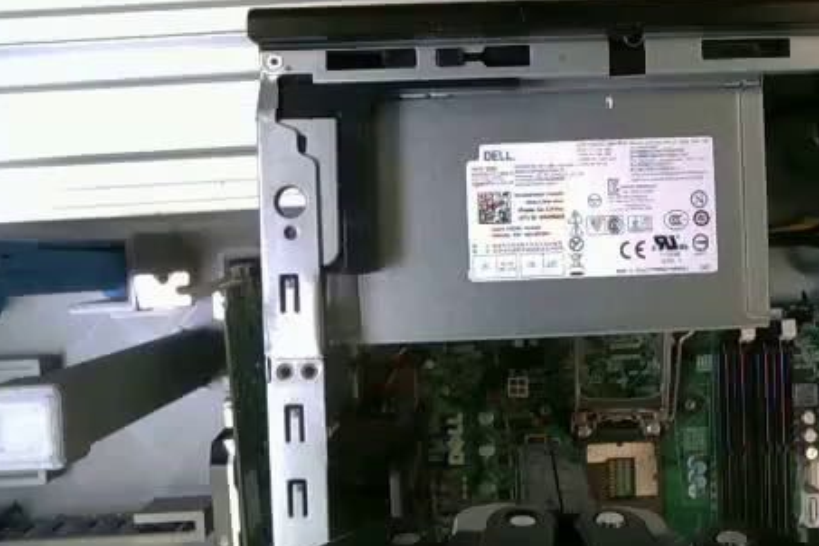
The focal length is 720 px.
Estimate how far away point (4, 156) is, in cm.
37.6
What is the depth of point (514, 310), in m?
0.22
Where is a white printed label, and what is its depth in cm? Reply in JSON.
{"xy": [592, 207], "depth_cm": 22.4}
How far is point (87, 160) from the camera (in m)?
0.38
